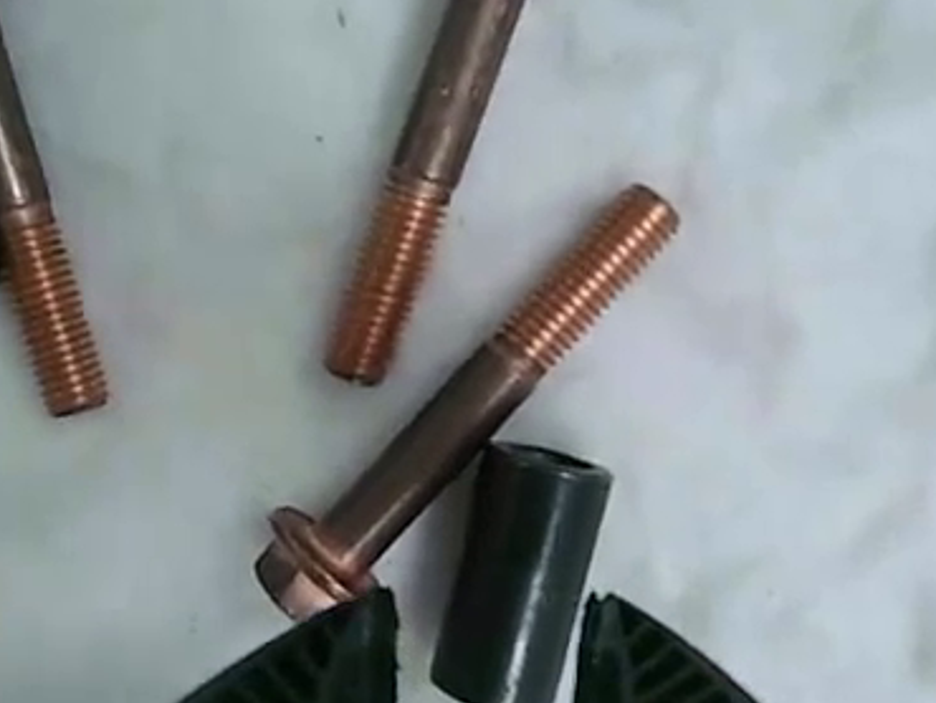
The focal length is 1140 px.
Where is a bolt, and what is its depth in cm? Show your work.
Location: (314, 565)
Edges: (271, 597), (677, 224)
Apparent span = √((677 − 271)² + (597 − 224)²) = 551 px
True span ≈ 7.5 cm
Depth = focal length × true span / apparent span = 1140 × 7.5 / 551 = 15.5 cm
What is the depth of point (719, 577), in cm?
16.3
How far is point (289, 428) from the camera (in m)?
0.165
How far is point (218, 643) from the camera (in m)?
0.171
